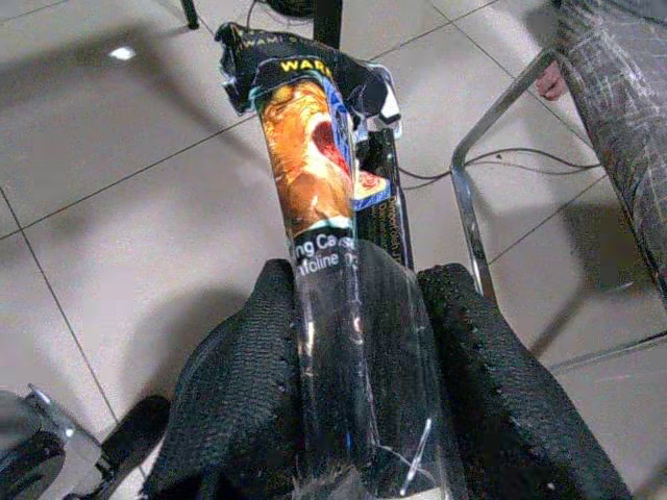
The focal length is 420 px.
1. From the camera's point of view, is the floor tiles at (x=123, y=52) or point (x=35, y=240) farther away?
Probably the floor tiles at (x=123, y=52).
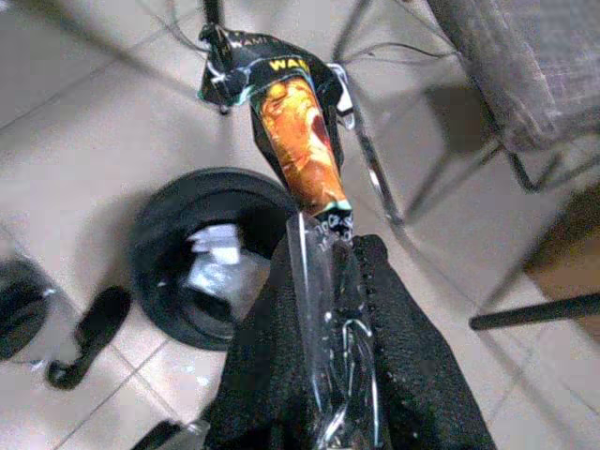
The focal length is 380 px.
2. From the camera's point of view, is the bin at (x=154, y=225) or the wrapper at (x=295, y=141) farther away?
Probably the bin.
